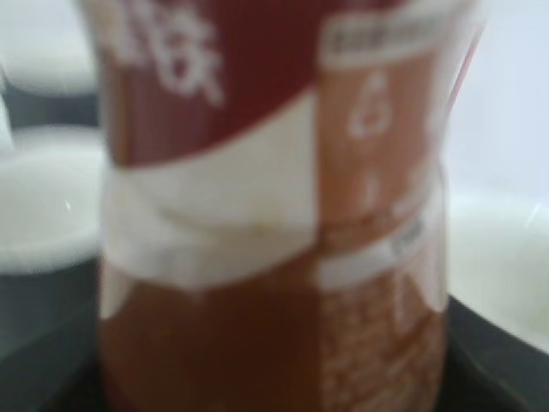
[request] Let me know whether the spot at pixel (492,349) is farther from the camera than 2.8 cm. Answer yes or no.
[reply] Yes.
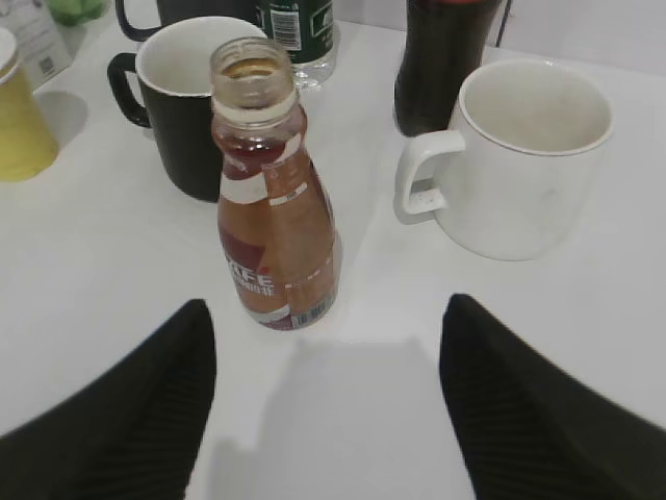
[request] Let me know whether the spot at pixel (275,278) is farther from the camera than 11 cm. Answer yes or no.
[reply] Yes.
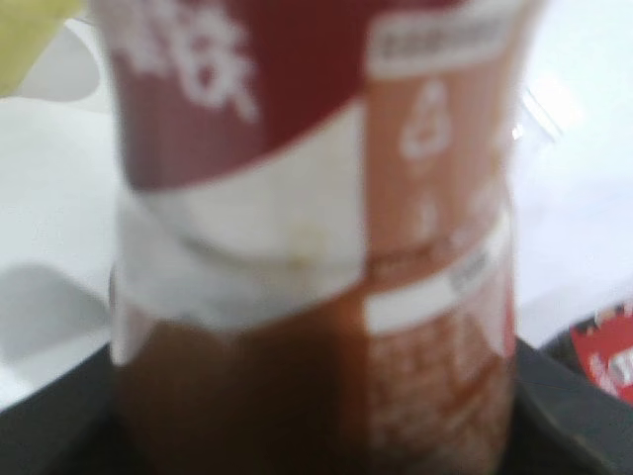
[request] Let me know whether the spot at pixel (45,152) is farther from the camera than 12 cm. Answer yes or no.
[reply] Yes.
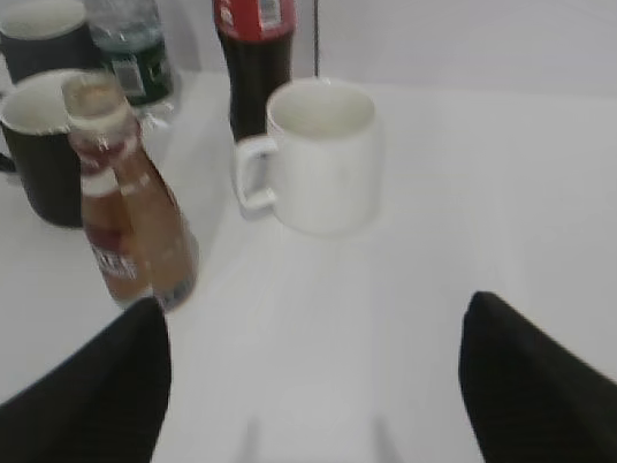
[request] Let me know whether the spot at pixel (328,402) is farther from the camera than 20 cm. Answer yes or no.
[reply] Yes.
